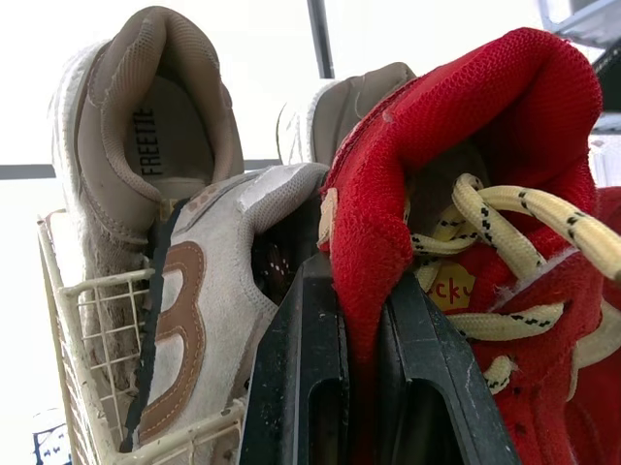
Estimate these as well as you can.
lens-to-point at (525, 288) distance ... 7.5 cm.
lens-to-point at (439, 104) distance ... 6.8 cm.
the point at (408, 205) distance from viewpoint ... 7.3 cm.
measured depth of the small grey shoes at (193, 319) ... 12.1 cm.
the point at (164, 417) distance from lens ... 12.1 cm.
viewer distance to the point at (224, 428) ... 11.0 cm.
the point at (391, 134) z-depth ... 7.1 cm.
